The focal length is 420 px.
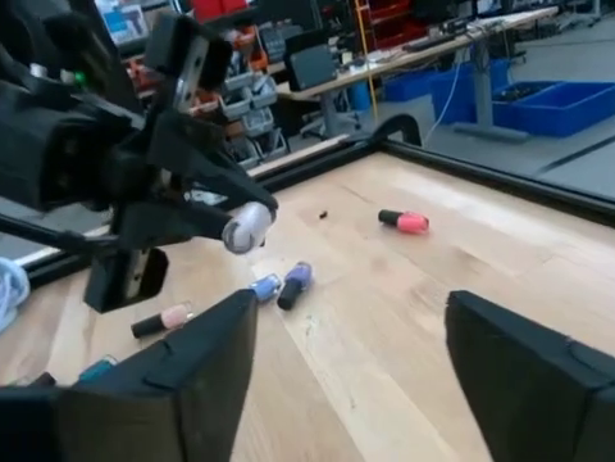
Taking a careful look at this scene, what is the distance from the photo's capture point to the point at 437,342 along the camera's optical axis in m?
0.310

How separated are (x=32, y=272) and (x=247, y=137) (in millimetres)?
1707

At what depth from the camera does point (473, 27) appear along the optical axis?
2.571 meters

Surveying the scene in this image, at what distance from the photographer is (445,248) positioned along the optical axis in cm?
41.7

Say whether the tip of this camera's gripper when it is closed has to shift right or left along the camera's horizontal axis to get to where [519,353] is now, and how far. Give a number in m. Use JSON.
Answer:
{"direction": "right", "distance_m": 0.027}

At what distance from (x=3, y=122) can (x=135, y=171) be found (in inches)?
2.55

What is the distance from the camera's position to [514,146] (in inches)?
106.79

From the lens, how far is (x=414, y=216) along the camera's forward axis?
0.459 meters

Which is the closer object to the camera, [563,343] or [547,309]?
[563,343]

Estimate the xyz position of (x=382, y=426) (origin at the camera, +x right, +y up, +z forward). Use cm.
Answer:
(4.7, -12.3, 25.9)

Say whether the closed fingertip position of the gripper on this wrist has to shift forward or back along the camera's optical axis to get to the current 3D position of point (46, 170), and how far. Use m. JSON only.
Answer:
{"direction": "forward", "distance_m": 0.089}

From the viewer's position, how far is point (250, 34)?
6.917 feet

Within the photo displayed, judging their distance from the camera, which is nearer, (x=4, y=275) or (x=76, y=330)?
(x=76, y=330)

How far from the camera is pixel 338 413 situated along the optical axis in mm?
277

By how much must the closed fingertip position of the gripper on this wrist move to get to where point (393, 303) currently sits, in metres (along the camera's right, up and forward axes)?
(0.065, -0.044, 0.254)

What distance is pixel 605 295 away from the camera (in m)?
0.305

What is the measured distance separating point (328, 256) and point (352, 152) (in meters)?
0.313

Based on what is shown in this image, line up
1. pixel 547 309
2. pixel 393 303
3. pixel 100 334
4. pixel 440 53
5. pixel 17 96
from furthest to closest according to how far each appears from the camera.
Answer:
pixel 440 53 > pixel 100 334 > pixel 393 303 > pixel 547 309 > pixel 17 96

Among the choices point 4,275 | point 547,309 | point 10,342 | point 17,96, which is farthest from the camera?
point 4,275

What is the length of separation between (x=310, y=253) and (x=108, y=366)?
0.769 ft

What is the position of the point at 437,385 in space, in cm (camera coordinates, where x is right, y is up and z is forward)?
(8.7, -10.3, 27.6)

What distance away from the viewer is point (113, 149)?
0.232m

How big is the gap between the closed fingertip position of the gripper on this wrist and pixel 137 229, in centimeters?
16.7

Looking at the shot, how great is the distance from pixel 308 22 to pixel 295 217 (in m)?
3.930

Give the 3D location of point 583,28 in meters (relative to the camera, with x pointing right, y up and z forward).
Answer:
(3.583, 2.619, 5.340)

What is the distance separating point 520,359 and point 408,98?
4125 millimetres

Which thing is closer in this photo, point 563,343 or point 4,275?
point 563,343
